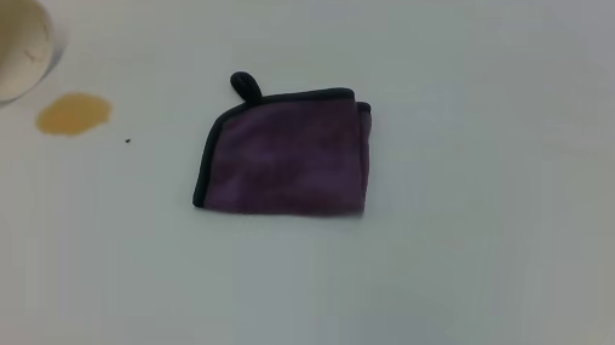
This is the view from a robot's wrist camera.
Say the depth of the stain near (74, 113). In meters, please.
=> 0.611
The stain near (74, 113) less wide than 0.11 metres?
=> yes
